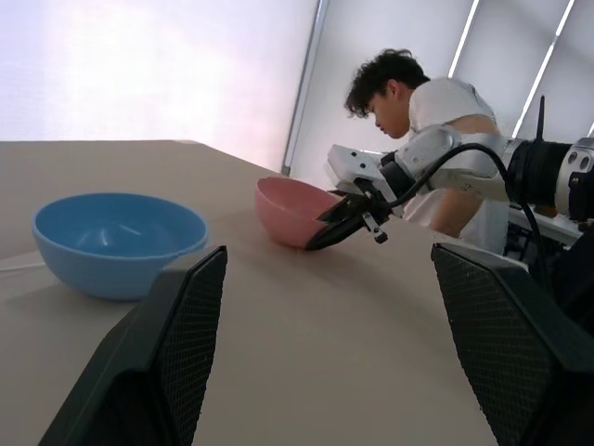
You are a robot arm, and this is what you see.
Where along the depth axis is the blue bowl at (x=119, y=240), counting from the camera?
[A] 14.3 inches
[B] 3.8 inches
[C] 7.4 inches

A

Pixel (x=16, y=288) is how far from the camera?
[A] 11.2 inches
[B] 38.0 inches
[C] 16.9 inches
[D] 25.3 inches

A

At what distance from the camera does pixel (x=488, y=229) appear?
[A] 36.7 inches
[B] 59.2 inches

A

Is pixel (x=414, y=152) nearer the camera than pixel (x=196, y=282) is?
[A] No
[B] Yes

A

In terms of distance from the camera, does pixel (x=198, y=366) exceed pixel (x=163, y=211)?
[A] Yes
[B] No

B

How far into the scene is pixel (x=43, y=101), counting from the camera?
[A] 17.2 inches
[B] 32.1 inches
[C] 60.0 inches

B

